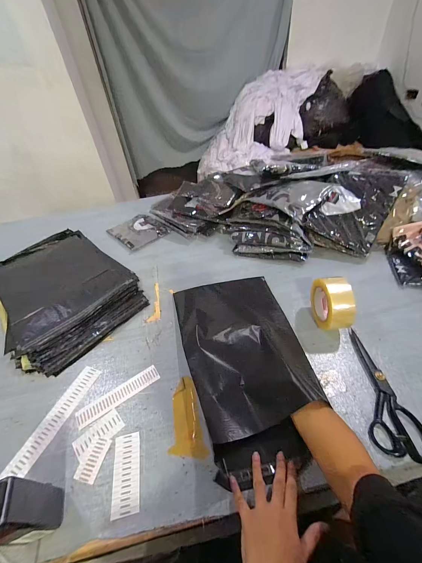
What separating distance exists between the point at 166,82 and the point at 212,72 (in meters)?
0.39

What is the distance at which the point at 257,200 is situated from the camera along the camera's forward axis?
78.0 cm

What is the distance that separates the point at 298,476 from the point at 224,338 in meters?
0.26

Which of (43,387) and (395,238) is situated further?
(395,238)

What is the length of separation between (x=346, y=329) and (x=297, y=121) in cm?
193.7

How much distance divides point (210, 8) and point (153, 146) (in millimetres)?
992

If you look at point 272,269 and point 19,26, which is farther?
point 19,26

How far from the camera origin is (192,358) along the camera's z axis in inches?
19.36

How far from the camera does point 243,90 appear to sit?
2022 mm

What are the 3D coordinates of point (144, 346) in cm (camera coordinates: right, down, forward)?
(-16.3, 15.8, 56.2)

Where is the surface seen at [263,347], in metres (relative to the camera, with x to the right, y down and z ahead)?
(0.101, 0.129, 0.452)

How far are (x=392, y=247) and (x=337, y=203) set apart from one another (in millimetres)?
215

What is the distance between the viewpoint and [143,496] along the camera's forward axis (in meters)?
0.36

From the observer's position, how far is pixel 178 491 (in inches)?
14.21

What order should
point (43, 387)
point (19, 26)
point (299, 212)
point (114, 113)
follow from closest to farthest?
point (43, 387) < point (299, 212) < point (19, 26) < point (114, 113)

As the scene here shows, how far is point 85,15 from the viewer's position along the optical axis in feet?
5.03

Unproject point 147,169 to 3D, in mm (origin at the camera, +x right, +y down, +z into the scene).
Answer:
(-614, -1065, 2254)

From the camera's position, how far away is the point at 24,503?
298mm

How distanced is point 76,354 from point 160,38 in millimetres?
2278

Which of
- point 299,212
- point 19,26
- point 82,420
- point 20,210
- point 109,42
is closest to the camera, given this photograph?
point 82,420

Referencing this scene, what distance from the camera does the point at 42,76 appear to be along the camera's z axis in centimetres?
112.1

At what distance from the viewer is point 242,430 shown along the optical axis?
0.38m

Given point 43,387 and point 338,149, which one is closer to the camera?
point 43,387
